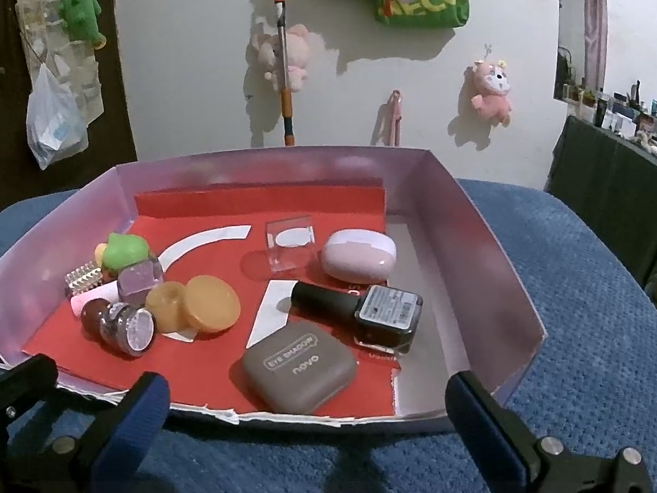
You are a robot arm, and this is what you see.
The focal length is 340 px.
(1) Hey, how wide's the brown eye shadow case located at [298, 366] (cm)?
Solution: 4.6 cm
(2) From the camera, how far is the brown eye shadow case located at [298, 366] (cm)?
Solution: 15.6 cm
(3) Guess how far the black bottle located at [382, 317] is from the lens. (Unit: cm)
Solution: 17.6 cm
